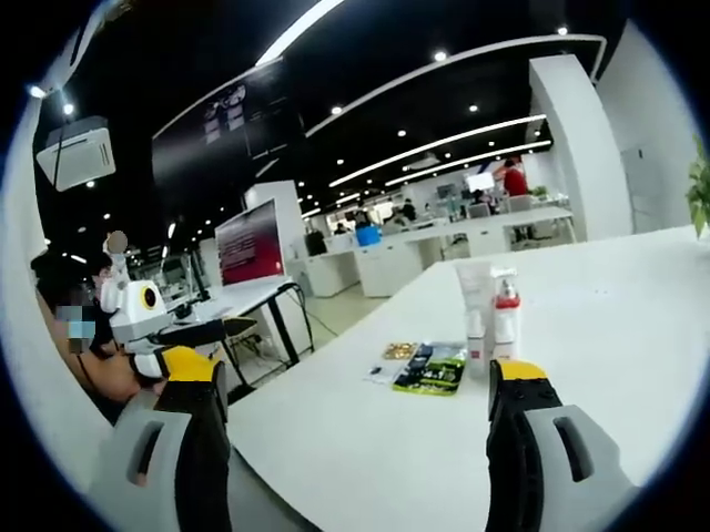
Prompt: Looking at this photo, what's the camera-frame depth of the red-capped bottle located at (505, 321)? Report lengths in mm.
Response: Maybe 266 mm.

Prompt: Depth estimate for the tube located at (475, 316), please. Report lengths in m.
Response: Close to 0.301 m.

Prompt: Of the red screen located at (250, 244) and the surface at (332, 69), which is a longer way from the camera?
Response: The surface at (332, 69) is farther.

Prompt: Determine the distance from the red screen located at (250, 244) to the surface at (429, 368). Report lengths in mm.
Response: Just about 602 mm.

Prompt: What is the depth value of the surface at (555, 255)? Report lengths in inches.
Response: 29.5 in from the camera.

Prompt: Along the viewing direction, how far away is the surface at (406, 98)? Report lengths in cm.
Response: 269.8 cm.

